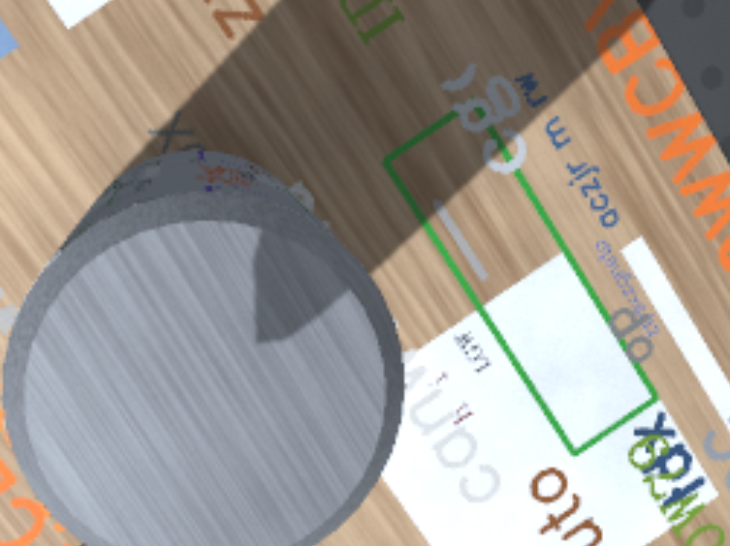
[request] Depth of the surface at [365, 207] from the viewer, in millimetres?
[reply] 301 millimetres
[request] What's the camera's distance to the can @ [202, 373], in millimetres?
[reply] 177 millimetres
[request] Check whether the surface at [719, 123] lies at a greater depth than the surface at [242, 471]. (Y/N)
[reply] Y
[request] Find the depth of the surface at [408, 13]. [millimetres]
[reply] 294 millimetres
[request] Give me the direct distance from the can @ [202, 373] to the surface at [242, 471]. [millimetres]
[reply] 18 millimetres
